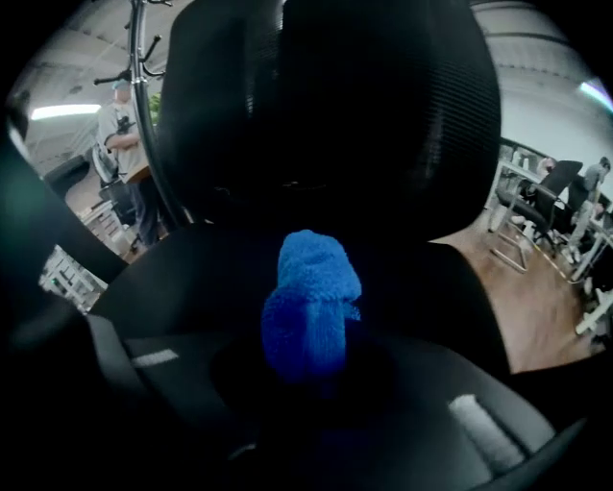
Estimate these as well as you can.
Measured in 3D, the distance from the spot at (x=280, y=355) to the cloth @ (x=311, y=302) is 0.033 m.
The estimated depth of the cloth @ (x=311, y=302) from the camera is 0.067 m.
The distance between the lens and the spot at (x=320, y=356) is 0.061 m.
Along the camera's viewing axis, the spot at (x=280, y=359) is 0.063 m out.
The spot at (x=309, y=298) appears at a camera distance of 0.068 m.
